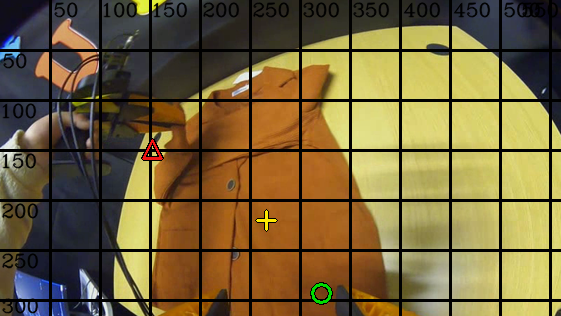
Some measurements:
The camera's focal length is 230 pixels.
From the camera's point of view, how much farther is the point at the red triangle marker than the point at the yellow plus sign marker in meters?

0.369 m

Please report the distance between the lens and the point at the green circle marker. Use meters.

0.228 m

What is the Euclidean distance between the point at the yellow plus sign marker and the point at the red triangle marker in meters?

0.580 m

